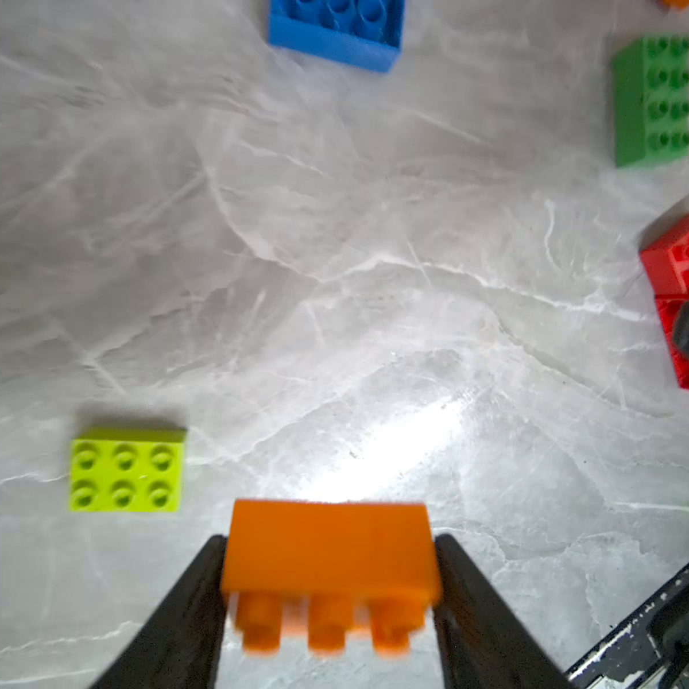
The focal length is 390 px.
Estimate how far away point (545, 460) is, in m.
0.250
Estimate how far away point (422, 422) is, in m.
0.231
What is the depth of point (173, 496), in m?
0.185
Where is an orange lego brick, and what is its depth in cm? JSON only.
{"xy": [330, 570], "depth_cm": 8.1}
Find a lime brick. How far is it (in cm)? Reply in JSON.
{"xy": [127, 465], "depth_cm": 18.0}
